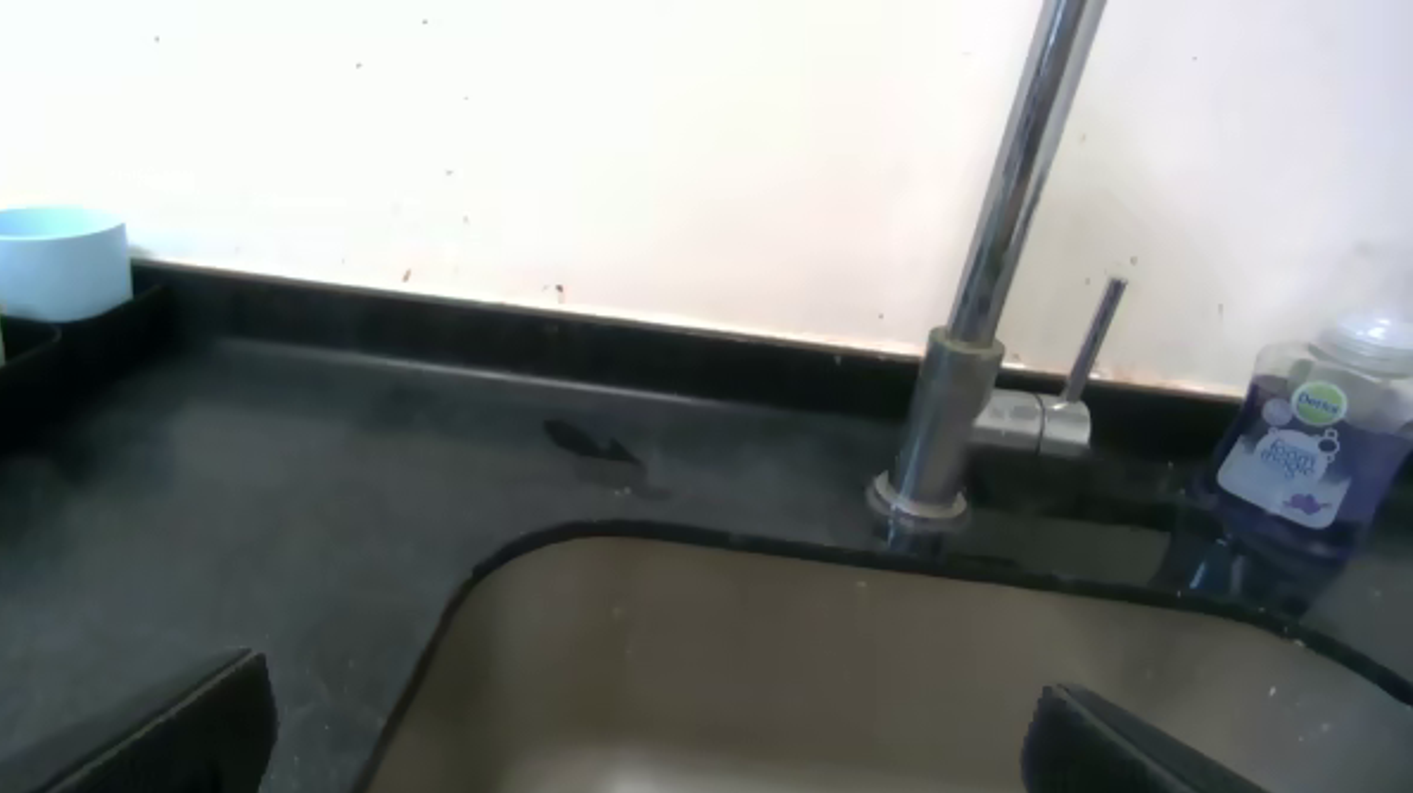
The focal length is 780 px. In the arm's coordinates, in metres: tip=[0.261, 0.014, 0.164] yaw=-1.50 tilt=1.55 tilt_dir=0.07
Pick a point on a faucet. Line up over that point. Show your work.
Faucet: at (998, 238)
Spot straight below the gripper: below the picture
Gap right in the picture ≈ 0.151 m
Gap up in the picture ≈ 0.279 m
Picture right, in the arm's axes = (cos(yaw), sin(yaw)) = (cos(-1.50), sin(-1.50)) = (0.071, -0.997)
Picture up, in the arm's axes = (-sin(yaw), cos(yaw)) = (0.997, 0.071)
Move = gap right × picture right + gap up × picture up = 0.151 × (0.071, -0.997) + 0.279 × (0.997, 0.071) = (0.289, -0.131) m
Target = tip + move = (0.261, 0.014) + (0.289, -0.131) = (0.550, -0.117) m
Length of the move = √(0.289² + (-0.131)²) = 0.317 m
Lined up before moving (within 0.02 m)? 0.317 ≥ 0.02, so no
